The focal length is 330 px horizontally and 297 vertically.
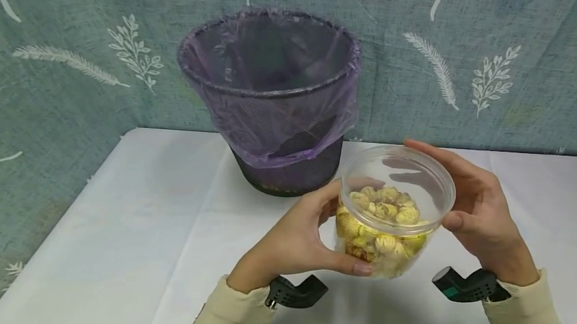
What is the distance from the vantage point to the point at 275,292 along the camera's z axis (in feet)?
1.145

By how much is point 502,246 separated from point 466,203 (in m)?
0.056

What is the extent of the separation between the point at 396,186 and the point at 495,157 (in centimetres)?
41.7

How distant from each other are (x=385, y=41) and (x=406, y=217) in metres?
0.391

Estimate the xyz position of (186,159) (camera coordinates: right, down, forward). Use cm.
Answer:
(-19.1, -0.5, 69.9)

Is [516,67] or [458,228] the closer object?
[458,228]

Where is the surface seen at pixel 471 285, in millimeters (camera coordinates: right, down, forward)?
(181, 138, 297)

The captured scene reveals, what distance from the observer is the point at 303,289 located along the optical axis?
35.1cm

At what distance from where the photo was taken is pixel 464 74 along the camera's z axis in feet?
1.817

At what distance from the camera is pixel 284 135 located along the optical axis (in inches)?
18.08

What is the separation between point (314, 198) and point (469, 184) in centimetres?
15.5

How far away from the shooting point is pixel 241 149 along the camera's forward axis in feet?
1.649

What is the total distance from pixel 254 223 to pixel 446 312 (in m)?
0.340

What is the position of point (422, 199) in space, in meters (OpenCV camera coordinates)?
(0.145, 0.045, 0.342)

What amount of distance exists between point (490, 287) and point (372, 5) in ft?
1.572

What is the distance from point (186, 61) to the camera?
1.459ft

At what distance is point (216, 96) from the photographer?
416 mm

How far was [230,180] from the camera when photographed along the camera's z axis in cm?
65.1

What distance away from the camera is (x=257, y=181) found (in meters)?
0.603
